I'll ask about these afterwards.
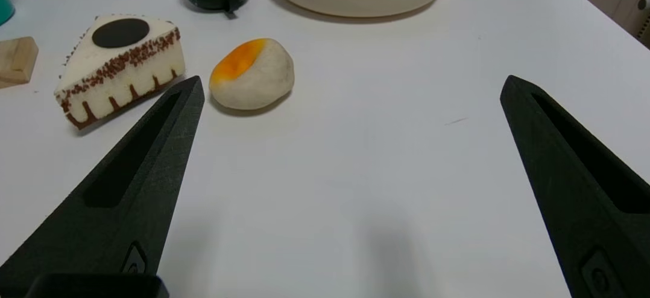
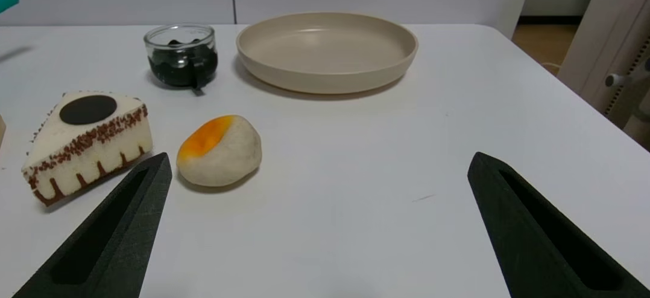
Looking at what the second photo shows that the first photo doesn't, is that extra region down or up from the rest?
Up.
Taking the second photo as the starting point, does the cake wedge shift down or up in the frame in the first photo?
Up.
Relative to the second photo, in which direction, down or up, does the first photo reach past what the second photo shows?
Down.
